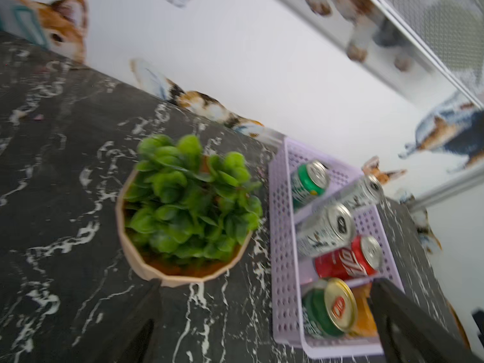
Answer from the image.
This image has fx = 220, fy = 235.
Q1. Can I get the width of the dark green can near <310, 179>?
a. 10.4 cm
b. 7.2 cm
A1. b

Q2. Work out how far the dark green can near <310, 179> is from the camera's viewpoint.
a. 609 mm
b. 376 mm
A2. b

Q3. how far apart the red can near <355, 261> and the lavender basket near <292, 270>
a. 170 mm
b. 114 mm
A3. b

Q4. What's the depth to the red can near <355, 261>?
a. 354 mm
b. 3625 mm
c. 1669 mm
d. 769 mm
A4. a

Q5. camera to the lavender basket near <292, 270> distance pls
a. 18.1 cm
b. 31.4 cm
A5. b

